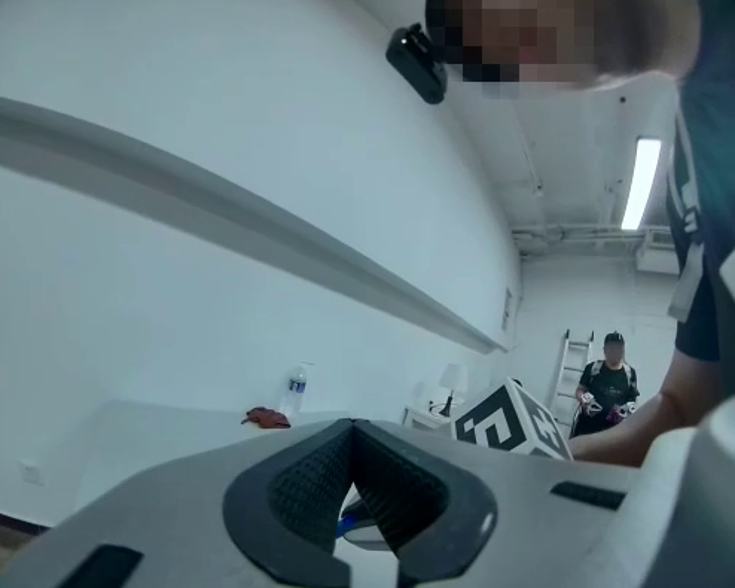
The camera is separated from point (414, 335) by 139 cm.
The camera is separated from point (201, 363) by 59 cm.
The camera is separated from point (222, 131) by 47 cm.
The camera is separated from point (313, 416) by 85 cm.
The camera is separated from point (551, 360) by 255 cm.
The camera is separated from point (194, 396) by 56 cm.
